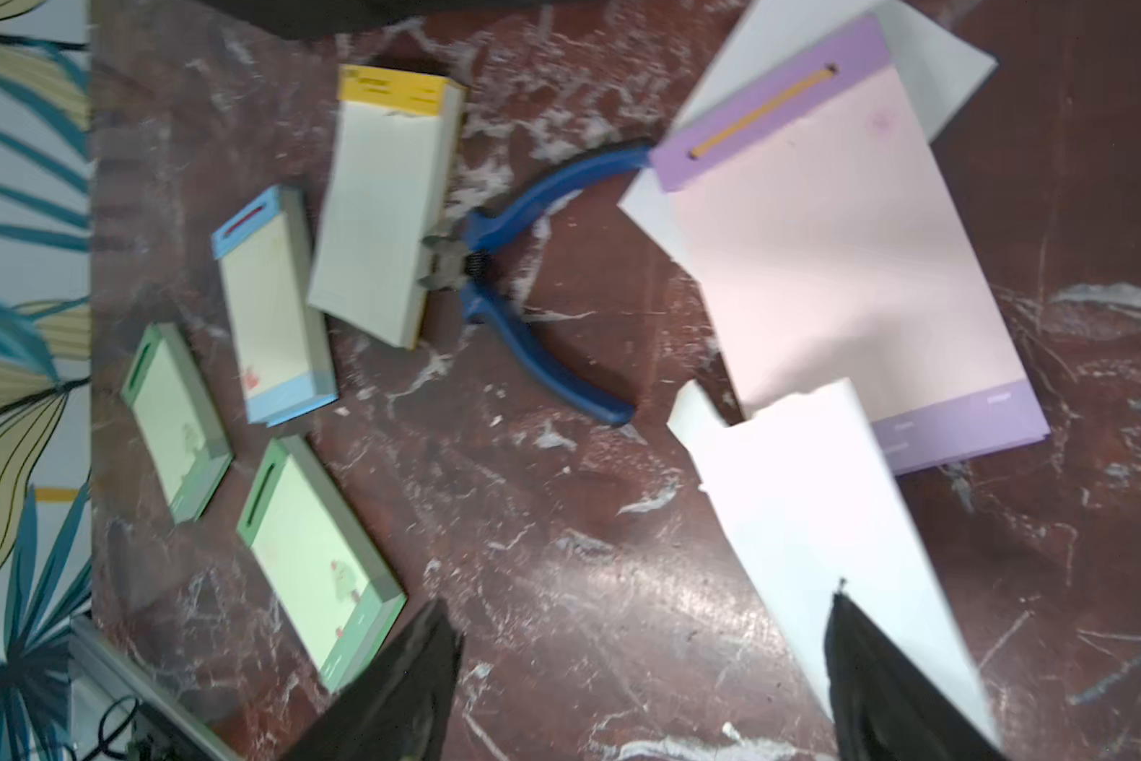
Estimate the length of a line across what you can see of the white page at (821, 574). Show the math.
Actual span ≈ 6.4 cm
Opposite edges: (765, 603), (914, 528)
Span in pixels = √((914 - 765)² + (603 - 528)²) = 167 px
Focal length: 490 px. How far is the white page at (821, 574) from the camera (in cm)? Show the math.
Distance from the camera = focal length · actual span / span in pixels = 490 · 6.4 / 167 = 18.8 cm
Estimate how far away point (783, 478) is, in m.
0.183
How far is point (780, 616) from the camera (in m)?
0.191
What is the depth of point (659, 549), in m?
0.231
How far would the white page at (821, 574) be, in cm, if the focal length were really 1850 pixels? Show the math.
Distance from the camera = focal length · actual span / span in pixels = 1850 · 6.4 / 167 = 70.9 cm
